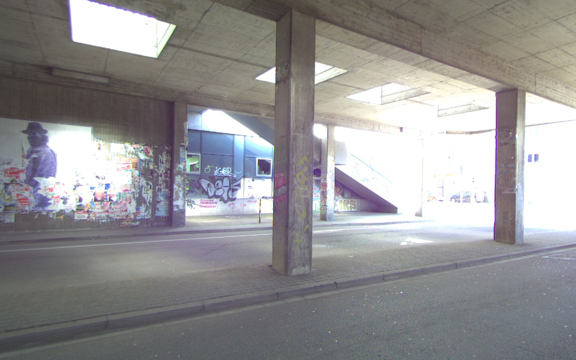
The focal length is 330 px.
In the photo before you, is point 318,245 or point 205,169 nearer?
point 318,245

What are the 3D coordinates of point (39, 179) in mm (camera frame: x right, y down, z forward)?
(-7699, -9, 10315)

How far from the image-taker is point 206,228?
11.7m

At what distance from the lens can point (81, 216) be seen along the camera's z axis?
35.6ft

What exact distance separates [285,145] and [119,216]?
8706mm

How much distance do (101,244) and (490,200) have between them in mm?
10708

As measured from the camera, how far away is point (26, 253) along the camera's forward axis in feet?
23.4

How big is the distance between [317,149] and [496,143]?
27.2 feet

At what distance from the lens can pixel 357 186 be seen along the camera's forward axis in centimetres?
2067

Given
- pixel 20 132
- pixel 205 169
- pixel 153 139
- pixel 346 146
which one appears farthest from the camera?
pixel 346 146

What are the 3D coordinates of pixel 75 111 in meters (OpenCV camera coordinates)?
(-6.91, -2.12, 10.84)

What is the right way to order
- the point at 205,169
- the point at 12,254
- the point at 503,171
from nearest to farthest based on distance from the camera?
the point at 12,254 < the point at 503,171 < the point at 205,169

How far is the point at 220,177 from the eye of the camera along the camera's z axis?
17.0 metres

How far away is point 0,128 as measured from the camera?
32.3 ft

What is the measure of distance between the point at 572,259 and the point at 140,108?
12.9 m

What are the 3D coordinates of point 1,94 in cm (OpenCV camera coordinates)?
(-844, -241, 985)

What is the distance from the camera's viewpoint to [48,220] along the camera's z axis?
10.4 m

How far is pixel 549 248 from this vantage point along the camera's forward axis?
852 centimetres

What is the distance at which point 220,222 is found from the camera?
1319cm

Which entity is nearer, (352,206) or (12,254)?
(12,254)

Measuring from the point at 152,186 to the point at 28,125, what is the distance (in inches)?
156

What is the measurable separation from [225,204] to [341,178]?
730 cm
